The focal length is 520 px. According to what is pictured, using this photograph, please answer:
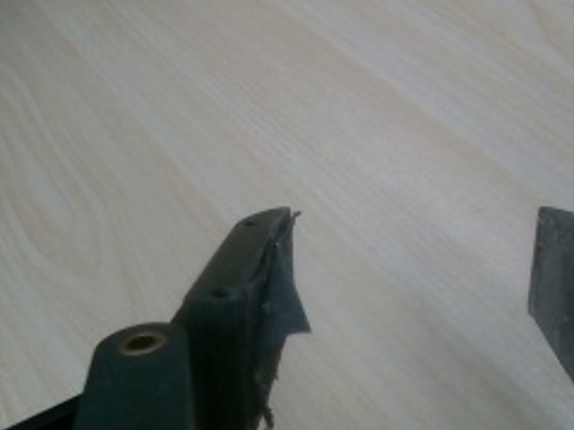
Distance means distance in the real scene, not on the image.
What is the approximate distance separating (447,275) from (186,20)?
0.174 meters

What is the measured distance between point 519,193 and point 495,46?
6.5cm

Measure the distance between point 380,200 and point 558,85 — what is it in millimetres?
76

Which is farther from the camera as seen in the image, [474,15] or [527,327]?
[474,15]

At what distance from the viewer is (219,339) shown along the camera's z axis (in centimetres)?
7.4

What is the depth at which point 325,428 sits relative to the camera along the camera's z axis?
14.7cm

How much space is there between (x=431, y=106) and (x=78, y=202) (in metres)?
0.141

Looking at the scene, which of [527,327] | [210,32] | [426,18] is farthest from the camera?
[210,32]

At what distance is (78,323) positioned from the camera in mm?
191

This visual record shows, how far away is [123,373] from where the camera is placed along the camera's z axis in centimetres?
6.6

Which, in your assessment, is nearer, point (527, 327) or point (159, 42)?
point (527, 327)

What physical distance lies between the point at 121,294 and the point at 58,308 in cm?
2.4

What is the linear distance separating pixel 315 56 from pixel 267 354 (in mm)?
158

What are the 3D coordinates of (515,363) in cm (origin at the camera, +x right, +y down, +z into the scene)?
(6.3, 4.2, 13.8)

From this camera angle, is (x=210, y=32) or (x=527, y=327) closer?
(x=527, y=327)

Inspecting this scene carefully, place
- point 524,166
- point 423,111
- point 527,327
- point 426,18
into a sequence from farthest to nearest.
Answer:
point 426,18 > point 423,111 > point 524,166 > point 527,327

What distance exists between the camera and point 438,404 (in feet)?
0.459

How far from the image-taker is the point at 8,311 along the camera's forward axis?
20.2 cm

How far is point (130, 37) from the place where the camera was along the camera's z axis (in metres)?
0.257

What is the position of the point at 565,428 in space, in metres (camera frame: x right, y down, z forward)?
(0.072, 0.056, 0.126)

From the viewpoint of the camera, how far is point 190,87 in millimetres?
229

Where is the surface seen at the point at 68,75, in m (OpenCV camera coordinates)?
(-0.099, -0.064, 0.257)

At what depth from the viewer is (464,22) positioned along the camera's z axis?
7.85 inches
